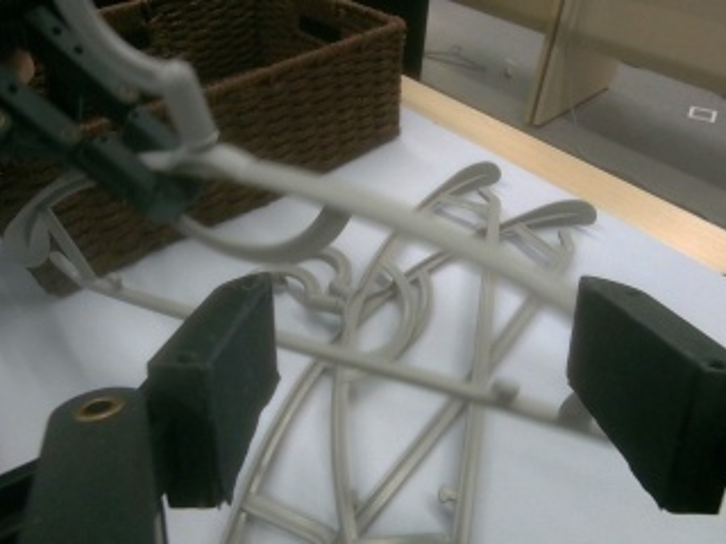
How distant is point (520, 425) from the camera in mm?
312

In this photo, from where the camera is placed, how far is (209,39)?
0.615 meters

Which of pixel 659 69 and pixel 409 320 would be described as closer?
pixel 409 320

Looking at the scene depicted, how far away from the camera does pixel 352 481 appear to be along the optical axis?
289 mm

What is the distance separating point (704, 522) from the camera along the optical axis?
268 millimetres

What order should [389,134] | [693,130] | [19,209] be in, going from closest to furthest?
[19,209] → [389,134] → [693,130]

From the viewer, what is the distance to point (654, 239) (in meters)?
0.436

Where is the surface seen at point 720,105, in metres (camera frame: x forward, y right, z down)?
(2.002, 1.496, -0.698)

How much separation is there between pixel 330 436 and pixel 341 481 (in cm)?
3.2

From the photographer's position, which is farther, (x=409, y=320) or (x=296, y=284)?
(x=296, y=284)

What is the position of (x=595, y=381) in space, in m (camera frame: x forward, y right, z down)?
(0.089, 0.043, 0.020)

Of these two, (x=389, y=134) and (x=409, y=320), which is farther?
(x=389, y=134)

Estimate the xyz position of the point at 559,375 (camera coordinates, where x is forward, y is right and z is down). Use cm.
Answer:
(33.8, 13.7, 7.2)

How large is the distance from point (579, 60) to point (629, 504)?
1921 millimetres

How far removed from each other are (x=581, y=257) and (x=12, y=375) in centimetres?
44.4

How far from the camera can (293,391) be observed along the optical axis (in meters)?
0.323

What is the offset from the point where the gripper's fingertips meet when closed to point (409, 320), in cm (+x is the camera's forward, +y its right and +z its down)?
(25.6, 2.3, 3.0)

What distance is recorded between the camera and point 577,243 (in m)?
0.431

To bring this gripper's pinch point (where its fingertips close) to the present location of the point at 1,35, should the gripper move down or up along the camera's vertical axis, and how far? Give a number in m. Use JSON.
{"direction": "up", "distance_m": 0.105}

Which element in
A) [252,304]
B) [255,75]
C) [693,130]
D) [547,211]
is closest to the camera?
[252,304]

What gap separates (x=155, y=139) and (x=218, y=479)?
17.8cm

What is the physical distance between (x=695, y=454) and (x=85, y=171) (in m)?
0.223

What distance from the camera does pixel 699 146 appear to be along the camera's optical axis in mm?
1786

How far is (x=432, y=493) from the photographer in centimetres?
28.3

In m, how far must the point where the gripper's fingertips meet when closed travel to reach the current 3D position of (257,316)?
0.039

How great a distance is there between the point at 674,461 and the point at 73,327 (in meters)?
0.399

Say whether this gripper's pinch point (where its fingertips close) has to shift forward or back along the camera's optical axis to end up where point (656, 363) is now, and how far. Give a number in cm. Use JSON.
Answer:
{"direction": "back", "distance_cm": 3.9}
